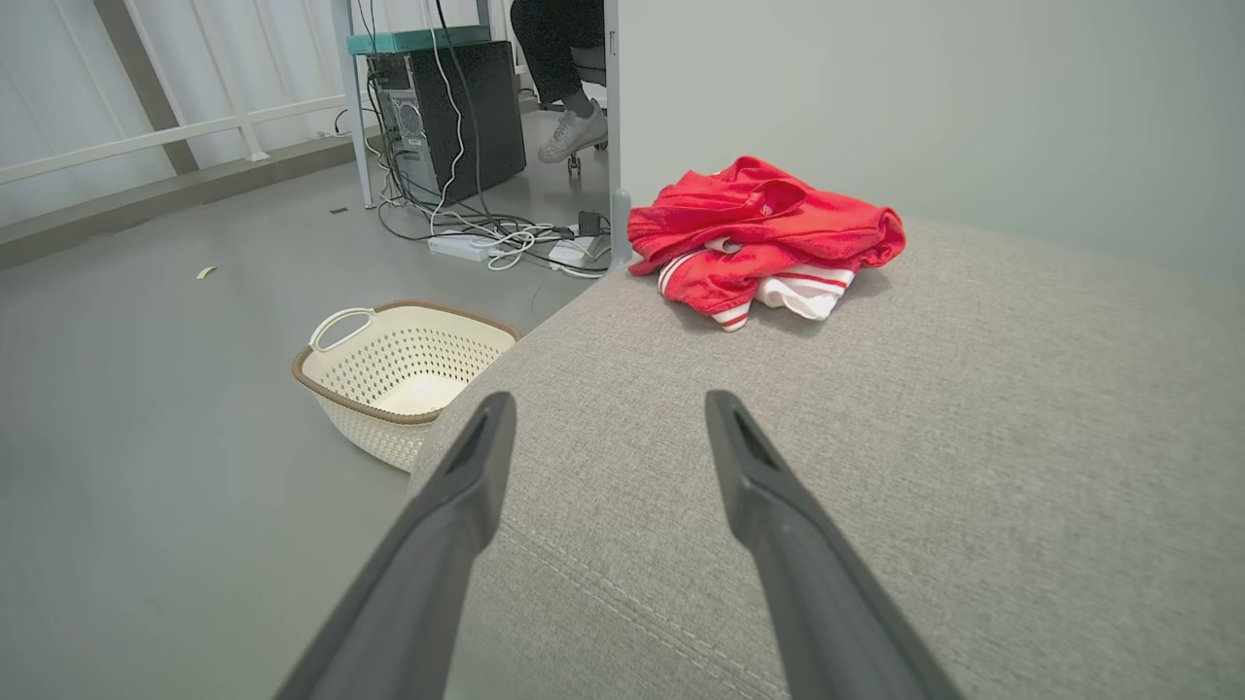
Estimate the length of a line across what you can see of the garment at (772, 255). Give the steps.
True size ≈ 15.4 cm
Endpoints: (641, 207), (849, 284)
Apparent size = √((849 − 641)² + (284 − 207)²) = 222 px
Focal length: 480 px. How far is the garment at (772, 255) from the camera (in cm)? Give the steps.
Distance from the camera = focal length × true size ÷ apparent size = 480 × 15.4 ÷ 222 = 33.3 cm
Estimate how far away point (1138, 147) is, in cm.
52.9
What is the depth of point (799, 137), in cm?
73.0
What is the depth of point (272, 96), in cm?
182.5
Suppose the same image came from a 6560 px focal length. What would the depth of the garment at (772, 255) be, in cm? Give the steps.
Distance from the camera = focal length × true size ÷ apparent size = 6560 × 15.4 ÷ 222 = 455.1 cm
